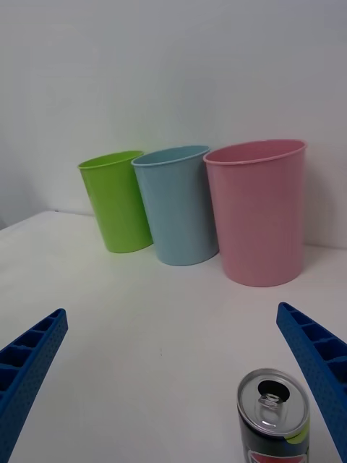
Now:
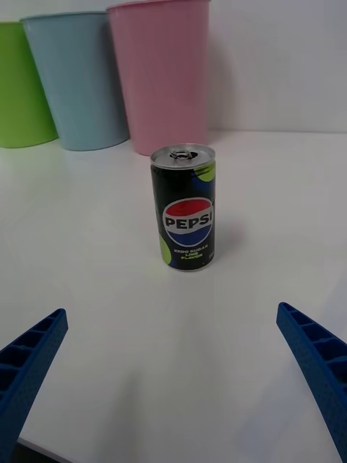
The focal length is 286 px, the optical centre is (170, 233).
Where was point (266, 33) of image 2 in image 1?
out of view
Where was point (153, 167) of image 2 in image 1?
[239, 412]
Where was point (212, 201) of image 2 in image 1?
[305, 452]
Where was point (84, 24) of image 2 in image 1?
[183, 167]
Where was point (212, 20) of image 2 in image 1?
[310, 150]
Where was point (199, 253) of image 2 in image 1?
out of view
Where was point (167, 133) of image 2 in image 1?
[258, 266]
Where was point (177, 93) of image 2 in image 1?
[270, 233]
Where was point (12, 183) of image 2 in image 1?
[110, 304]
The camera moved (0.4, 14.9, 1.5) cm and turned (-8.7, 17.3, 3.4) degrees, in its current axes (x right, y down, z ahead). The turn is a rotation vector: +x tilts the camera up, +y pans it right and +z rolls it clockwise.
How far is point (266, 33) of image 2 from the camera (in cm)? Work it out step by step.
Match in image 1: out of view, so can't triangulate
Depth ≈ 49.4 cm
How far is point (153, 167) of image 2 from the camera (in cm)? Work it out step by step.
Match in image 1: (239, 412)
Lens distortion: small
With the camera's turn undone = (239, 412) rotated by (8.7, -17.3, -3.4) degrees = (158, 351)
Disparity in y = 351 - 167 = 184 px
Pixels from centre = 351 - 233 = 118 px
Depth = (focal length * move down - pixels from centre * move ahead) / disparity = (286 * 14.9 - 118 * 1.5) / 184 = (4261.4 - 177) / 184 = 4084.4 / 184 = 22.2 cm
